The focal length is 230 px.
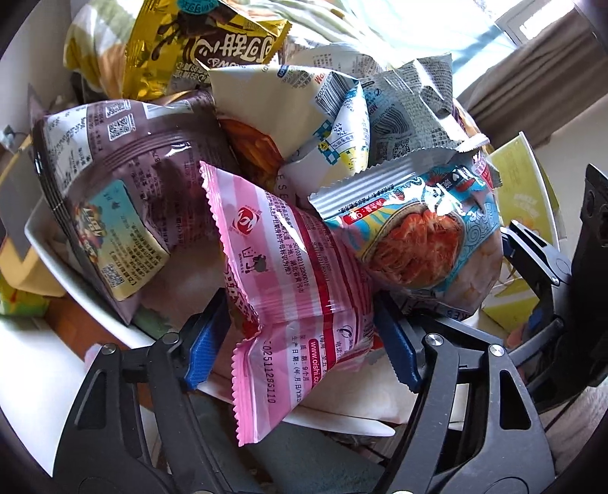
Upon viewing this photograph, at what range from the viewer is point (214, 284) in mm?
126

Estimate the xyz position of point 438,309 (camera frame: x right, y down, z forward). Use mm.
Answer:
(63, 35, 92)

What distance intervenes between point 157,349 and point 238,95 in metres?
0.109

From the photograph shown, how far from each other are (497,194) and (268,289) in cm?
39.0

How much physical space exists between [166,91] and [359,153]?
0.374 ft

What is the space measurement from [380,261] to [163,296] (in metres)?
0.111

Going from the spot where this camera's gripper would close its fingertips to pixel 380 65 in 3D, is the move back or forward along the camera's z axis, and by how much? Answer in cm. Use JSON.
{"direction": "forward", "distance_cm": 2.3}

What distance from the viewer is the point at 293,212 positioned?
8.7 cm

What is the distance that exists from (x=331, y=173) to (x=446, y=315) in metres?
0.086

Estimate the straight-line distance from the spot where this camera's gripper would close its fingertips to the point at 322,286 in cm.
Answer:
5.2

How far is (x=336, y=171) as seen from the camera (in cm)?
9.3

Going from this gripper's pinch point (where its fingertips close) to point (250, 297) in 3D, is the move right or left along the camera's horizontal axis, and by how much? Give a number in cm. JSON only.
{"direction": "left", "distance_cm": 1.8}

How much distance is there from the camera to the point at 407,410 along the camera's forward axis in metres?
0.145

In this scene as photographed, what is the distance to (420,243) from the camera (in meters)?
0.079

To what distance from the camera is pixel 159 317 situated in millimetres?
103

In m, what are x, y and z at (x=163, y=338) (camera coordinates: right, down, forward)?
(-0.052, 0.039, 0.070)

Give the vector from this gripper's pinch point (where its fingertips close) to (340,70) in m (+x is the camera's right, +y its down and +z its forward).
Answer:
(0.030, -0.168, 0.024)

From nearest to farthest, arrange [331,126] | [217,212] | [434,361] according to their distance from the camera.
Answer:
[434,361]
[217,212]
[331,126]

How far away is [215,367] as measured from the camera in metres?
0.108

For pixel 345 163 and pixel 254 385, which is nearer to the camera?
pixel 254 385

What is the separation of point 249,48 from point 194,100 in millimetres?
51

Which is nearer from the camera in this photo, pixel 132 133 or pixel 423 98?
pixel 132 133

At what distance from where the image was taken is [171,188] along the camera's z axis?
0.086m

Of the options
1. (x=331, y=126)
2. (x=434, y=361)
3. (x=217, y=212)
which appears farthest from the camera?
(x=331, y=126)

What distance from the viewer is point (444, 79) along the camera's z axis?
0.117 meters

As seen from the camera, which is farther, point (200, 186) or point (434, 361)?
point (200, 186)

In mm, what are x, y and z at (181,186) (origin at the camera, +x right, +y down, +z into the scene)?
(-52, -20, 89)
